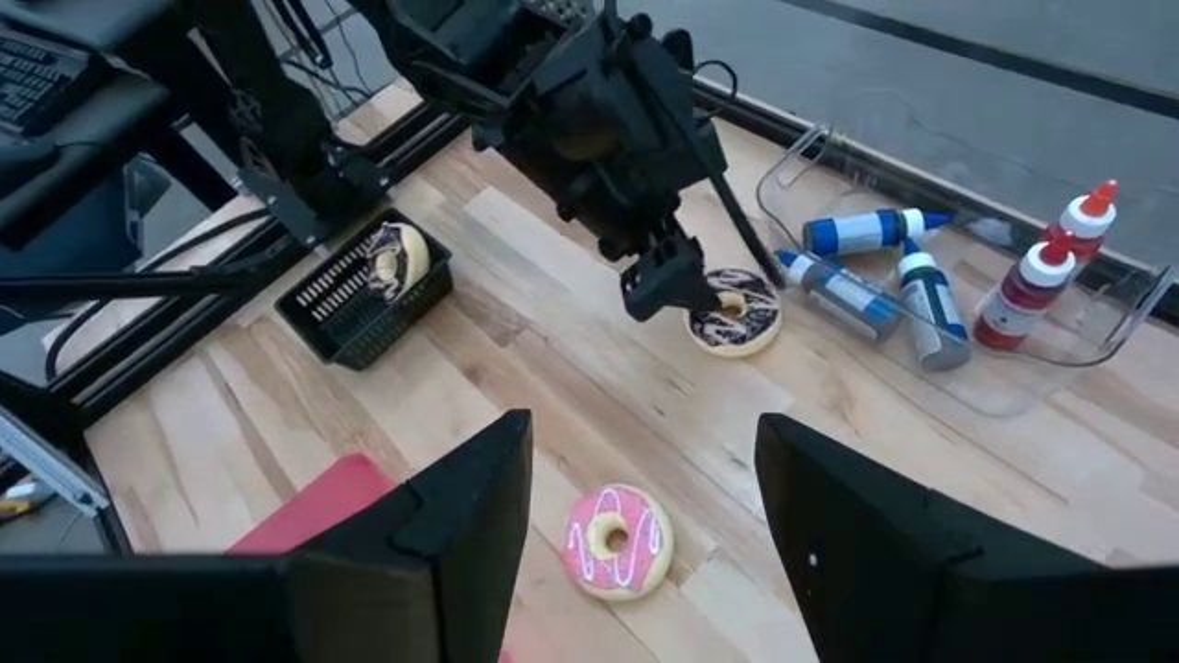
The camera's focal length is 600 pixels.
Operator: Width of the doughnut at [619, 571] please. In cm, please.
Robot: The doughnut at [619, 571]: about 7.7 cm.
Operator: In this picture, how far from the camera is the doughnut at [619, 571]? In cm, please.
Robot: I'd estimate 41.9 cm.
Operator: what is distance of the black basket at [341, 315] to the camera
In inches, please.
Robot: About 24.7 in.
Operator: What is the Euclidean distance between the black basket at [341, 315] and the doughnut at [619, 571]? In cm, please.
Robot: I get 39.6 cm.
